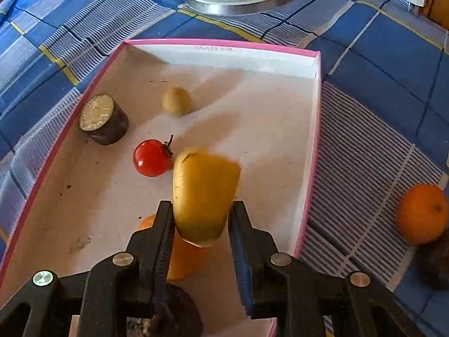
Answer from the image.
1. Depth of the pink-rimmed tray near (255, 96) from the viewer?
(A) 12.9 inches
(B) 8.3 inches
(B) 8.3 inches
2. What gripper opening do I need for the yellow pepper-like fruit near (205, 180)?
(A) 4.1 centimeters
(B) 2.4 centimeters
(B) 2.4 centimeters
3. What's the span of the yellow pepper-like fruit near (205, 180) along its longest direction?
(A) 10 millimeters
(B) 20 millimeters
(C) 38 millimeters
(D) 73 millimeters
(C) 38 millimeters
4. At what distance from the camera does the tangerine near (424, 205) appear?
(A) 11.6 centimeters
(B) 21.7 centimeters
(A) 11.6 centimeters
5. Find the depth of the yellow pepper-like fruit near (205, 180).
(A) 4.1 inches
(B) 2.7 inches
(A) 4.1 inches
